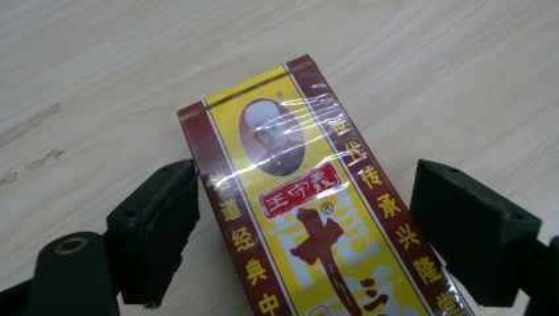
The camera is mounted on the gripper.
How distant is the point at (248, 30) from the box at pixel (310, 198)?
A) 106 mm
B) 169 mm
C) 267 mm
A
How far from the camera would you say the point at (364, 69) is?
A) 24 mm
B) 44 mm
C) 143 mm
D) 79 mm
C
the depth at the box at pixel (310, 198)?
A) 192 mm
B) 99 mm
B
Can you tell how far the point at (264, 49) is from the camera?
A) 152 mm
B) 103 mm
A
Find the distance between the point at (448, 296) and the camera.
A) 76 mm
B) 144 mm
A
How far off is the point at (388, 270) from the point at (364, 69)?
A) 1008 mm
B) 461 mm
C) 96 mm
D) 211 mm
C
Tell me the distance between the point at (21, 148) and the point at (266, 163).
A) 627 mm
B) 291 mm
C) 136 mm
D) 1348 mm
C
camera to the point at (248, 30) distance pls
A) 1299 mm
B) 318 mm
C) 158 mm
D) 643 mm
C
